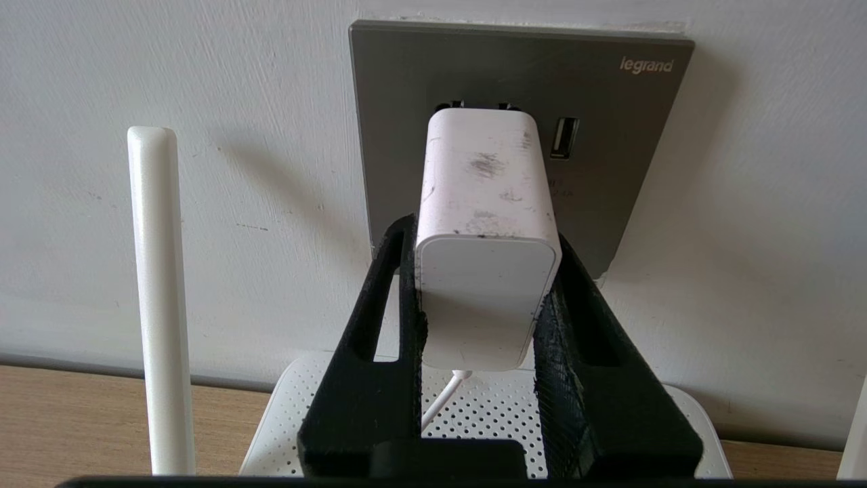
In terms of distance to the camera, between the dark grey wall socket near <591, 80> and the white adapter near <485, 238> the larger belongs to the dark grey wall socket.
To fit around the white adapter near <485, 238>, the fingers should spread 1.2 inches.
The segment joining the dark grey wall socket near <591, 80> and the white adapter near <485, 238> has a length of 2.7 inches.
